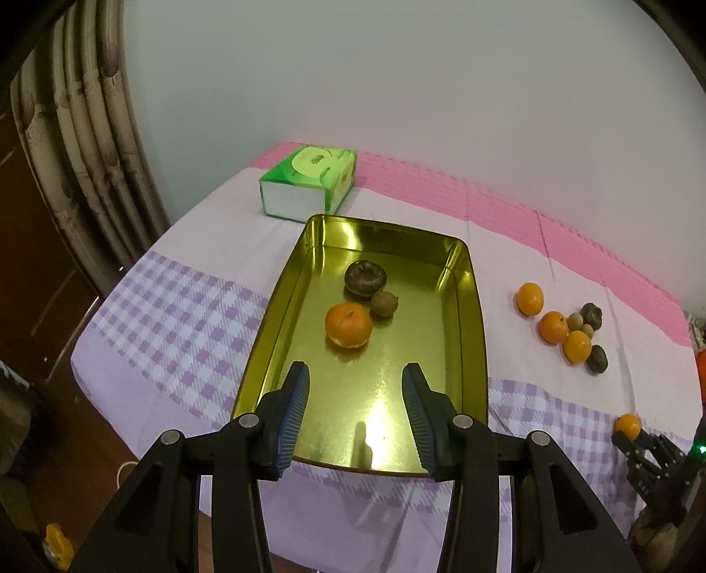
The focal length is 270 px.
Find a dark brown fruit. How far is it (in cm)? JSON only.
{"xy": [366, 277], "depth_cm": 27.1}
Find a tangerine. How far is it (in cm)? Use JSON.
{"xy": [349, 323], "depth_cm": 22.6}
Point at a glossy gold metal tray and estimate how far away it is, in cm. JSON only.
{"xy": [356, 424], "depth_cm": 20.6}
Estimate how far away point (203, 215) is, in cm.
35.7
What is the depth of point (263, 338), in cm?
20.3
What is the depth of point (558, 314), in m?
0.26
